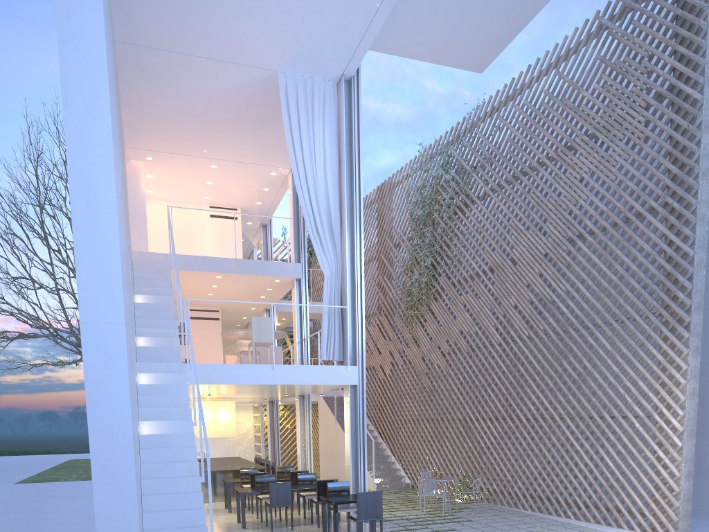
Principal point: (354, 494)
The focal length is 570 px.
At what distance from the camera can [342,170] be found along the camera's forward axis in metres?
4.82

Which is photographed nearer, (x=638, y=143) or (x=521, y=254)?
(x=638, y=143)

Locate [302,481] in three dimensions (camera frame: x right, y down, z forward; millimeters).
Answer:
(-503, -137, 5554)

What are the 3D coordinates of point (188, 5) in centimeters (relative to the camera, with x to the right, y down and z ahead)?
(-113, -332, 387)

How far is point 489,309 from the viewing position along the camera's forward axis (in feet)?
19.5

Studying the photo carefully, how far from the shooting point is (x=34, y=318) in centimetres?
1261

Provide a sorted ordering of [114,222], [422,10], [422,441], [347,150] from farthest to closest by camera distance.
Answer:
[422,441]
[347,150]
[422,10]
[114,222]

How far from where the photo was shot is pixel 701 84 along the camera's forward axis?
391cm

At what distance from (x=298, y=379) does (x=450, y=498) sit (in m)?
2.55

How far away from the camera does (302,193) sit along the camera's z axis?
4770 millimetres

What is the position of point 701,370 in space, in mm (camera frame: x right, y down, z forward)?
(3093, -1112, 5075)

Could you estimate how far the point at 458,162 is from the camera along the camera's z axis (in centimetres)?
636

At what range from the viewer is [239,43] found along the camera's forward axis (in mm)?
4266

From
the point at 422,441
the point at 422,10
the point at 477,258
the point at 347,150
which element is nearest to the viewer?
the point at 422,10

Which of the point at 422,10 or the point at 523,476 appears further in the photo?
the point at 523,476

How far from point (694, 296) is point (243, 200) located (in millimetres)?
5531

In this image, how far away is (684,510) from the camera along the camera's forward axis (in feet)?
14.2

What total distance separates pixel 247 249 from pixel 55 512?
550 centimetres

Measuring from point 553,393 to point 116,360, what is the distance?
5.61 meters

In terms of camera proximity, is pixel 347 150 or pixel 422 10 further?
pixel 347 150

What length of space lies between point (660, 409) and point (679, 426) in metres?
0.20

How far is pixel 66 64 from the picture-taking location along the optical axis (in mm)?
2448

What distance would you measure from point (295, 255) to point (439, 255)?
172 cm
